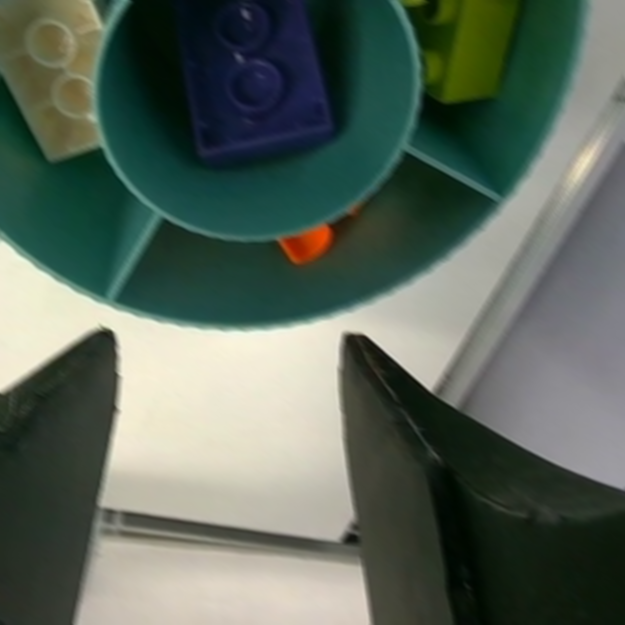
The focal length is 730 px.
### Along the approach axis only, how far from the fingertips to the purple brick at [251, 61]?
0.065 m

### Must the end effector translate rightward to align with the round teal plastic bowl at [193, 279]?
No

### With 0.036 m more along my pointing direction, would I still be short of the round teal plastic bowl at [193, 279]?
Yes

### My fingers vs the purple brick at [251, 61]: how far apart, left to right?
0.004 m right

